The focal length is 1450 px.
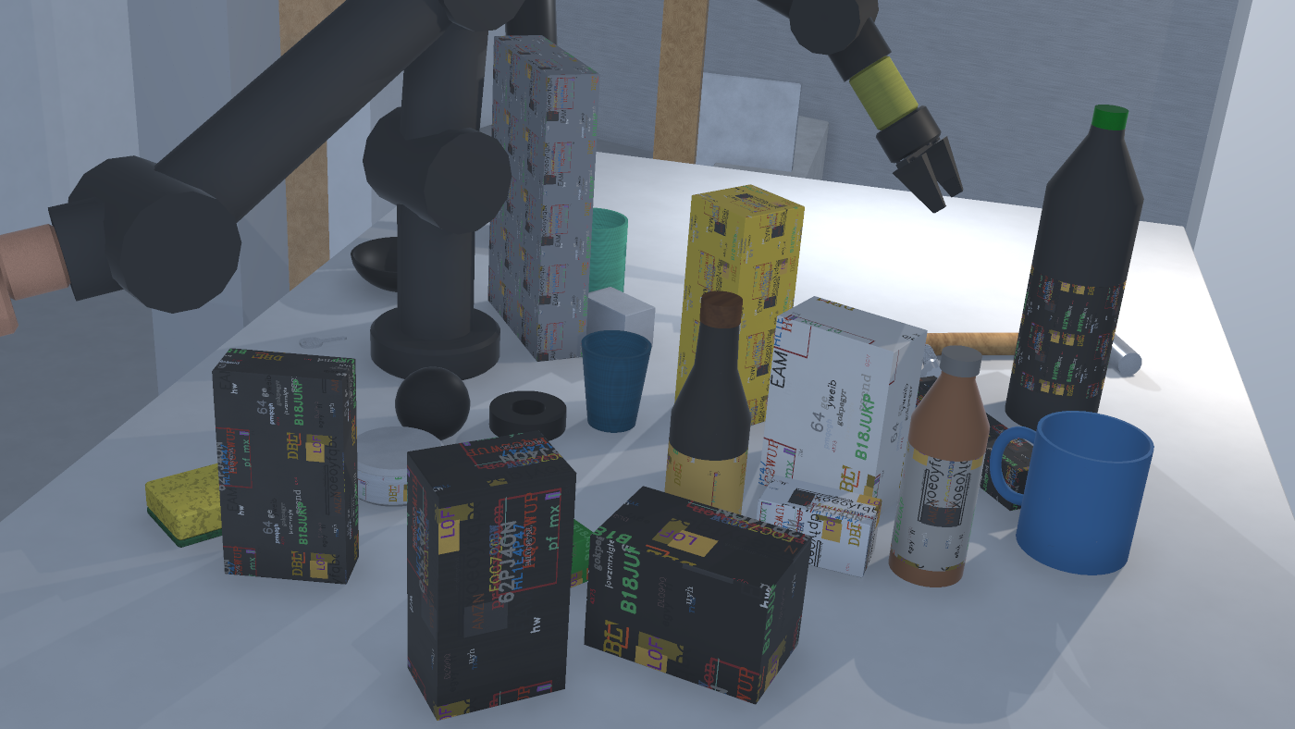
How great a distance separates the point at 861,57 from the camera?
5.116 ft

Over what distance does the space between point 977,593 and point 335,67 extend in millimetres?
677

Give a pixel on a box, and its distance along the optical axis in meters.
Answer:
[619, 313], 1.492 meters

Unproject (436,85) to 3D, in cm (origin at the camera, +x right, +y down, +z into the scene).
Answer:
(-19.3, -25.4, 132.6)

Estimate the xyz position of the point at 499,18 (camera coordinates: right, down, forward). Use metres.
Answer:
(-0.134, -0.312, 1.312)

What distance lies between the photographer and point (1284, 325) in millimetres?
2693

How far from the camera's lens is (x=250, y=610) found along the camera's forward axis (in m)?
1.05

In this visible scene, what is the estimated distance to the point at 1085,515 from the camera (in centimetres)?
115.3

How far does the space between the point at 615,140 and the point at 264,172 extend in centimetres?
390.1

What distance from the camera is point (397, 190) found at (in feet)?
4.48

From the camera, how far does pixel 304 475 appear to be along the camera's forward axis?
105.4 cm

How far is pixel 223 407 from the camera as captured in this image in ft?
3.39

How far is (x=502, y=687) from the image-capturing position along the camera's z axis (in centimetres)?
96.7

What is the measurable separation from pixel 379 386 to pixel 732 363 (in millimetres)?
475

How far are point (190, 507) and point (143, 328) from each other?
2383mm

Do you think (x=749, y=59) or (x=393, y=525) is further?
(x=749, y=59)

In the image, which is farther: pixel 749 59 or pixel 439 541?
pixel 749 59
